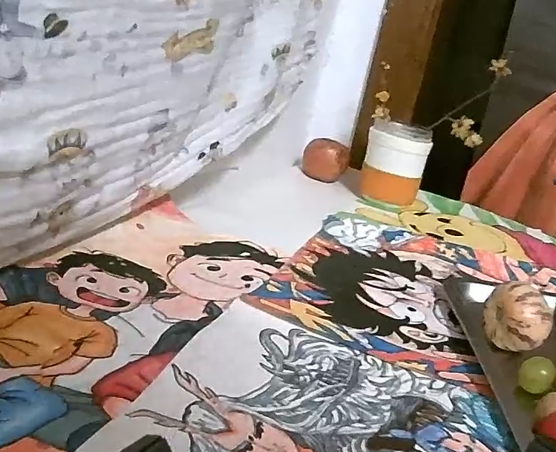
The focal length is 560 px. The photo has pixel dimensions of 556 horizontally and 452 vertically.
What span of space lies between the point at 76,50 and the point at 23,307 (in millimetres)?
152

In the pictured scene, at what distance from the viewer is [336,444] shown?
0.240 metres

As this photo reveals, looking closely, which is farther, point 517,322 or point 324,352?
point 517,322

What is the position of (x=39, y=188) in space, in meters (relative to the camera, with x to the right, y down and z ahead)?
(-0.141, -0.026, 0.305)

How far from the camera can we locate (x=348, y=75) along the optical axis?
0.805 metres

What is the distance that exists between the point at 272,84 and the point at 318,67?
0.265 m

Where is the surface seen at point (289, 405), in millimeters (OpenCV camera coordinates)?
(5, 89, 264)

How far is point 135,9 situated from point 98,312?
0.634ft

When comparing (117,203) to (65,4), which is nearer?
(65,4)

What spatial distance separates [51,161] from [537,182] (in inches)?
34.07

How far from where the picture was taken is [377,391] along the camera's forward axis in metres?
0.293

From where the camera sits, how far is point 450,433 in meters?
0.256

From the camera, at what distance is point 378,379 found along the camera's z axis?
304mm

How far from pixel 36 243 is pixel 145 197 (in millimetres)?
123

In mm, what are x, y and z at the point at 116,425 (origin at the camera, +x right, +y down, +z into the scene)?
(-72, 84, 221)

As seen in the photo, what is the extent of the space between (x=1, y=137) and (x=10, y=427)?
0.491 ft

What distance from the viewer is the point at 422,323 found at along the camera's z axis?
396 millimetres

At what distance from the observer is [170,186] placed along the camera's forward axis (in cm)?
46.6

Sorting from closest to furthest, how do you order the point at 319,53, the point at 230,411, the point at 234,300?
the point at 230,411 → the point at 234,300 → the point at 319,53

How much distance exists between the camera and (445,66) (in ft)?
3.110

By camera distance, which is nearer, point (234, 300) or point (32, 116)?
point (32, 116)

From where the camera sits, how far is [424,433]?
0.254 m

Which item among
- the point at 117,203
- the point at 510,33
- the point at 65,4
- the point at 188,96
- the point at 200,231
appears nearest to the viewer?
the point at 65,4
